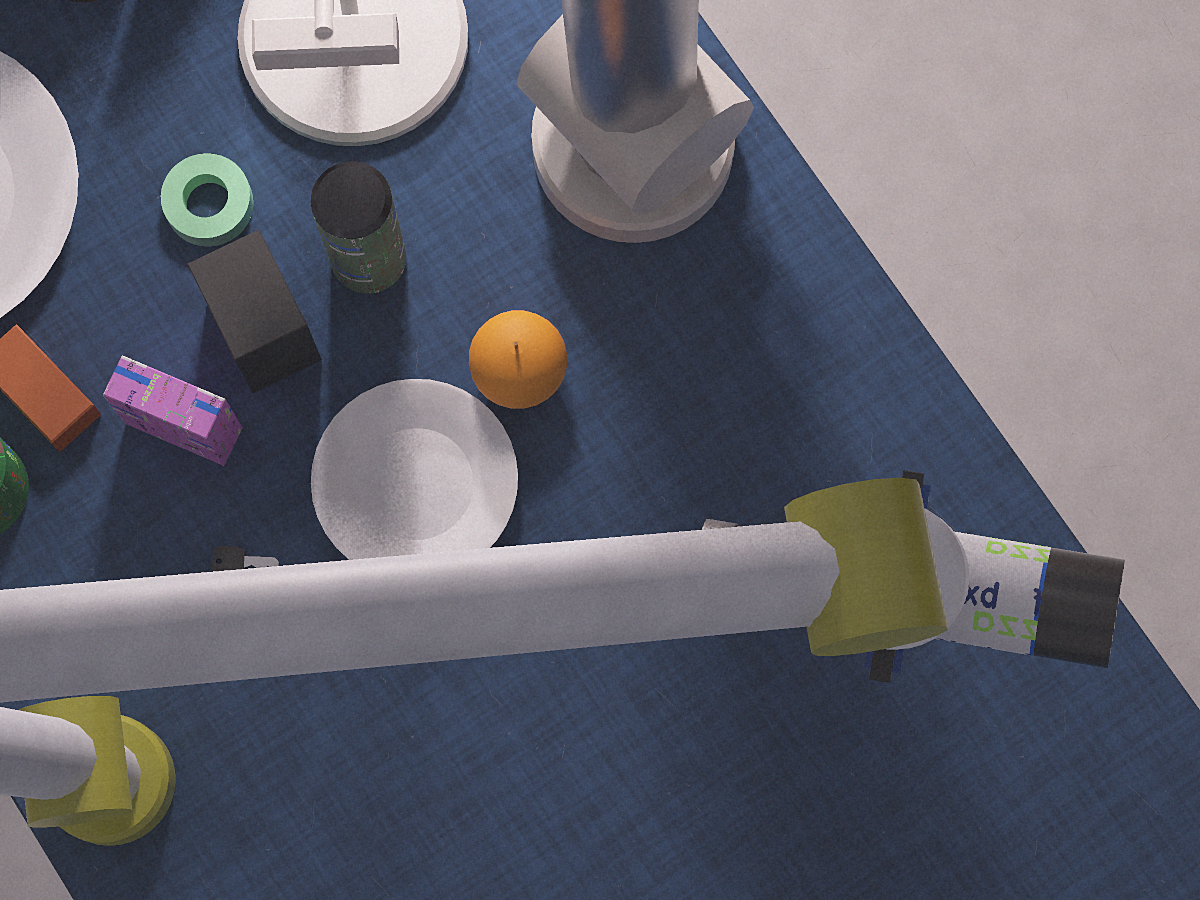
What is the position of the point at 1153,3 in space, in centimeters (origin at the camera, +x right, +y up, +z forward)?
(61.3, 49.4, 277.7)

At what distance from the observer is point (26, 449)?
1.73 metres

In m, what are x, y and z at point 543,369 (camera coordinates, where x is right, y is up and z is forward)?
(-0.038, 0.054, 1.687)

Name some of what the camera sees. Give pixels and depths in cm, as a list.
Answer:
- key [238, 559]: 171.0 cm
- block [42, 390]: 171.0 cm

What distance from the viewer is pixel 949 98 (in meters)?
2.75

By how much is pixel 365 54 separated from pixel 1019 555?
20.59 inches

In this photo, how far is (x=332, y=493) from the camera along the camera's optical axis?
5.609 feet

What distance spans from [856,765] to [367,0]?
638mm

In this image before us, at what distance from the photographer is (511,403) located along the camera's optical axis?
5.575ft

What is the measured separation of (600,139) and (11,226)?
1.421ft

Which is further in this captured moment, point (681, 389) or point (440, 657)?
point (681, 389)

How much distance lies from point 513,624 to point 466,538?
1.931 feet

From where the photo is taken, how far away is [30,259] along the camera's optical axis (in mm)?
1744

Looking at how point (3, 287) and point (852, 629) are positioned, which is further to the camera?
point (3, 287)

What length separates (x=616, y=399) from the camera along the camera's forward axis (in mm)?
1739

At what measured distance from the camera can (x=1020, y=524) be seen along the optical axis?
5.640ft

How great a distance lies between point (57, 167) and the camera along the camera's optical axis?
1758mm
